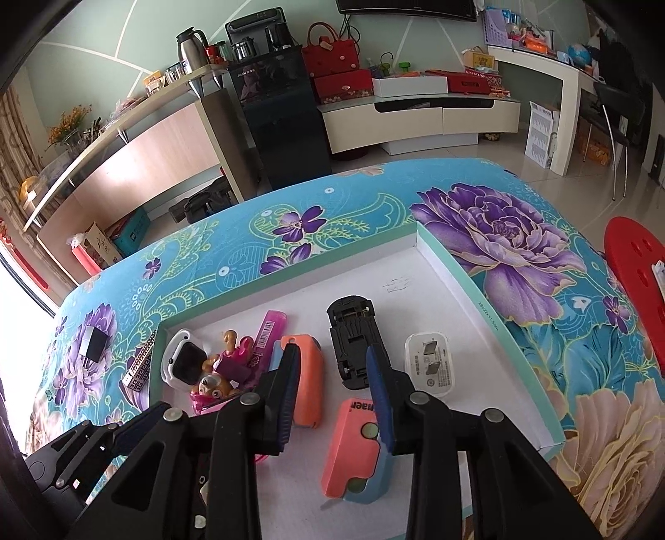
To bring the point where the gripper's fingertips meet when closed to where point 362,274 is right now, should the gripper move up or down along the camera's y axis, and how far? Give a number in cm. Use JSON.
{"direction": "up", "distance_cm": 4.7}

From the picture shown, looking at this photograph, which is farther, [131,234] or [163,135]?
[131,234]

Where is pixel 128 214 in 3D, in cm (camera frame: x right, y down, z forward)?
(-137.4, -48.4, 126.8)

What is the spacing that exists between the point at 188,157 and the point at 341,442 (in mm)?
1476

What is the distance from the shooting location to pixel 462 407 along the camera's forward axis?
14.6 centimetres

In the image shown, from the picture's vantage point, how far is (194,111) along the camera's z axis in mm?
920

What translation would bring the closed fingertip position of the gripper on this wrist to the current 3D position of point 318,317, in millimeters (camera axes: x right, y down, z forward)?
(-13, -8, 92)

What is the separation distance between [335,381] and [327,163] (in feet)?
3.902

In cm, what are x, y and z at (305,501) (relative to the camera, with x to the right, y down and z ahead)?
(-1.8, 14.9, 12.8)

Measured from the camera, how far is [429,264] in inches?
9.04

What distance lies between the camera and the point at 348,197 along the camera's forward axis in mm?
315

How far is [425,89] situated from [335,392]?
1.452 metres

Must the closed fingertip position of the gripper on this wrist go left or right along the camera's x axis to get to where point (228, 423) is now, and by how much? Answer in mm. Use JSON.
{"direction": "left", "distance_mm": 32}

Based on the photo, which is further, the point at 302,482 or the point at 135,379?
the point at 135,379

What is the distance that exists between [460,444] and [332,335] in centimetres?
12.8

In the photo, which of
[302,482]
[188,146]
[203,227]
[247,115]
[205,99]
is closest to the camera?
[302,482]

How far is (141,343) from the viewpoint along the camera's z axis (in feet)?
0.823

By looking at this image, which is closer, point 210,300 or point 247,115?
point 210,300

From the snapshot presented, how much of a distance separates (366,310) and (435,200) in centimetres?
18.2

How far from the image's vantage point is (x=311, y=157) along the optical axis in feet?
3.676

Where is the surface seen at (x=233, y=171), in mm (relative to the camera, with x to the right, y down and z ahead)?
(-383, -450, 878)

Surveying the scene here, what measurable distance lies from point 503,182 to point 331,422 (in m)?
0.378

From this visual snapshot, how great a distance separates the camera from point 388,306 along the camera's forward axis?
0.696ft

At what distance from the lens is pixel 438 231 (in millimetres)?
252

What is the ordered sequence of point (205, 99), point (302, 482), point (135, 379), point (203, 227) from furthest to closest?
1. point (205, 99)
2. point (203, 227)
3. point (135, 379)
4. point (302, 482)

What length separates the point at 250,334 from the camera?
0.225 metres

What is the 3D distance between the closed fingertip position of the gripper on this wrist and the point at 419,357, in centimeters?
5.1
